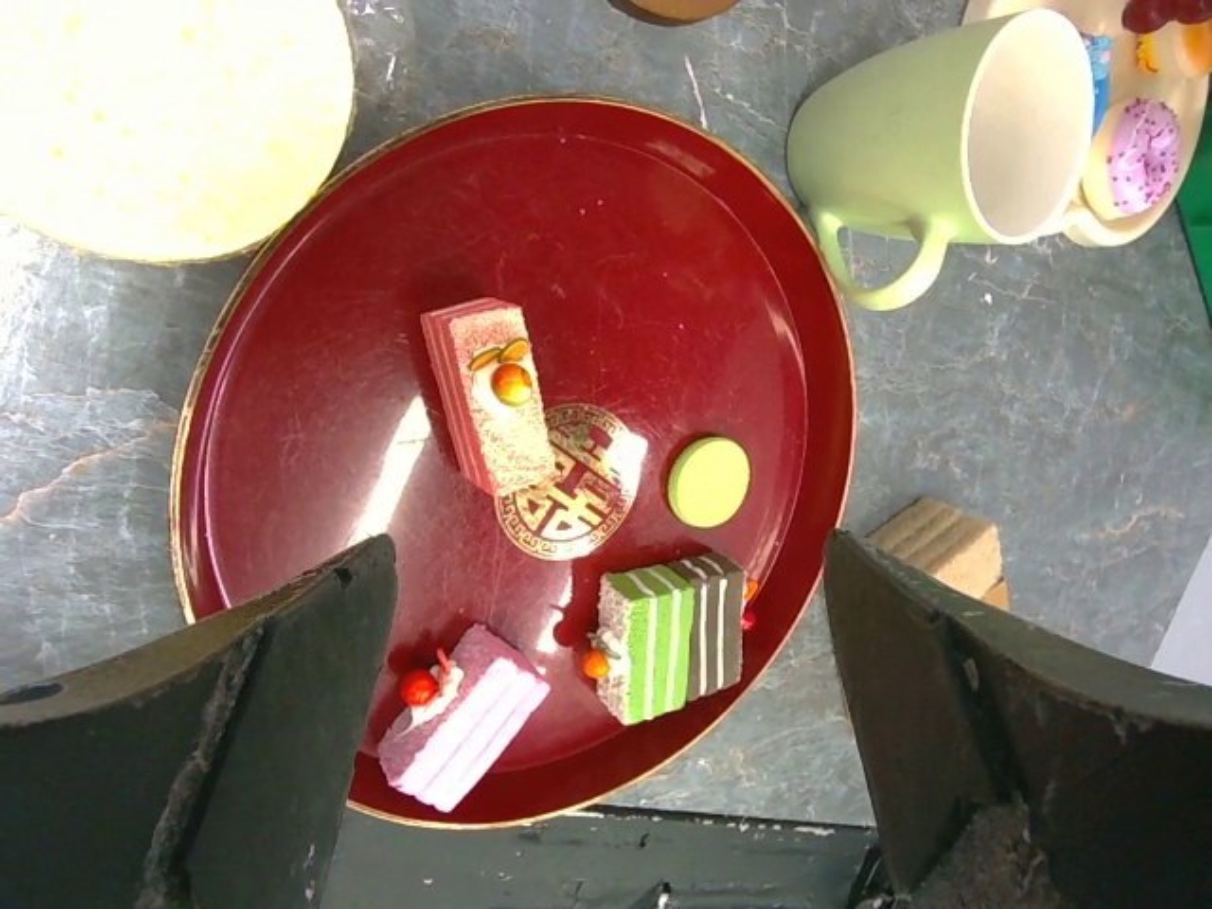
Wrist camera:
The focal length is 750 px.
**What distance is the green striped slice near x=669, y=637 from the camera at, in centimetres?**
approx. 34 cm

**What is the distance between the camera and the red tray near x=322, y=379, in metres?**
approx. 0.26 m

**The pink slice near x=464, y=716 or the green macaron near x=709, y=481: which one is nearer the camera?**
the pink slice

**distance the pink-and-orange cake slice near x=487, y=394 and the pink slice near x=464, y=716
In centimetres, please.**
approx. 13 cm

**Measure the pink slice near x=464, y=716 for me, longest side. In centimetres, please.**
approx. 7 cm

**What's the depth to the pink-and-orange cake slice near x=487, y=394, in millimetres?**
approx. 253 mm

